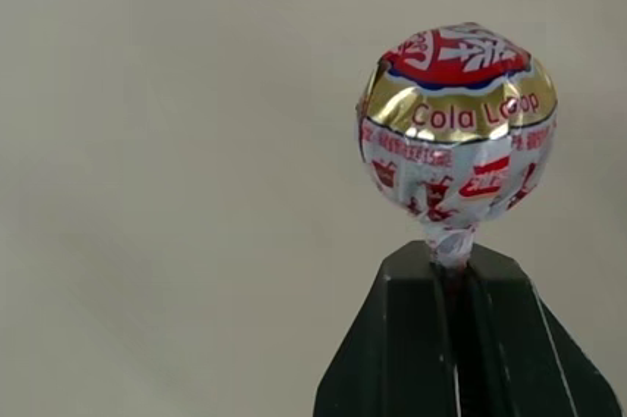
(1) How about the cola lollipop, does it exceed 4 cm across?
Solution: no
